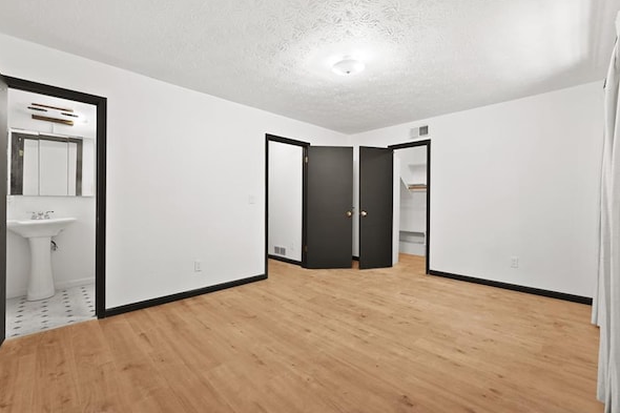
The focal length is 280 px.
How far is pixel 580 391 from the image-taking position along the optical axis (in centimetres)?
169

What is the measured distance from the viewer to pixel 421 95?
11.4ft

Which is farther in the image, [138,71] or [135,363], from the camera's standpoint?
[138,71]

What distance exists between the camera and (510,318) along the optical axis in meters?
2.76

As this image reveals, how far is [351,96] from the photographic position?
3562 millimetres

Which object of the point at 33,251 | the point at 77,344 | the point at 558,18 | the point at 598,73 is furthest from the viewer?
the point at 33,251

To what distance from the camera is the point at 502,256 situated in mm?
3746

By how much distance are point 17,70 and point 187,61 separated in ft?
4.34

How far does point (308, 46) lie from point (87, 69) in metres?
2.12

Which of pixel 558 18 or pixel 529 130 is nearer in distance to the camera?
pixel 558 18

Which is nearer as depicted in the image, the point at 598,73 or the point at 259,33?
the point at 259,33

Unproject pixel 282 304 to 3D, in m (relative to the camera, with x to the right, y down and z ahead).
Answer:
(-0.31, 1.09, 3.20)

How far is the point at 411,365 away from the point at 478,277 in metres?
2.58

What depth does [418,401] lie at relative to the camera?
1629mm

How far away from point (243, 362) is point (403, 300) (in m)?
2.00

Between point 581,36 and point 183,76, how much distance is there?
142 inches

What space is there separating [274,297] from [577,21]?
3676 mm

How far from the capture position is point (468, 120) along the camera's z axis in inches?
158

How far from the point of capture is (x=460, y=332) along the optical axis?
8.12 ft

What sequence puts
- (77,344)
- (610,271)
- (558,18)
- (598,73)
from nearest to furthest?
(610,271), (558,18), (77,344), (598,73)

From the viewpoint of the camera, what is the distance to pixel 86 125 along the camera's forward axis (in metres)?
3.94

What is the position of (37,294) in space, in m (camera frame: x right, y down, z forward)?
(-3.11, 1.00, 3.35)

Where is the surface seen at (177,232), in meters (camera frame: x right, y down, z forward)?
(-1.54, 0.30, 3.34)
